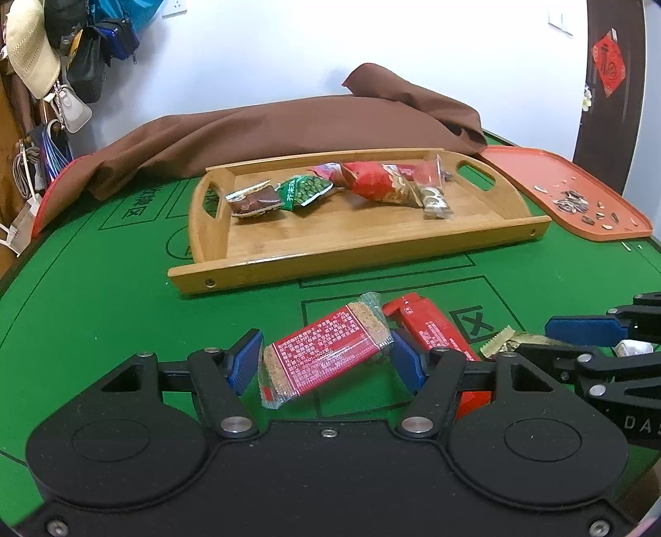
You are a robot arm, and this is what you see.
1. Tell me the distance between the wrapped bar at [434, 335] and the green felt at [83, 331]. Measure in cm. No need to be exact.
27 cm
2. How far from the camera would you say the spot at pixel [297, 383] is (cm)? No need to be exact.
14 cm
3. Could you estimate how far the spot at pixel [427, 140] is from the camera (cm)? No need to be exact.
50 cm
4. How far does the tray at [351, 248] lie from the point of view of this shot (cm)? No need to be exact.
24 cm
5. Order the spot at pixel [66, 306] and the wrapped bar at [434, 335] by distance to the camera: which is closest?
the wrapped bar at [434, 335]
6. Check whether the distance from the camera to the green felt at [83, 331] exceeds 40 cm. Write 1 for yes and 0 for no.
0
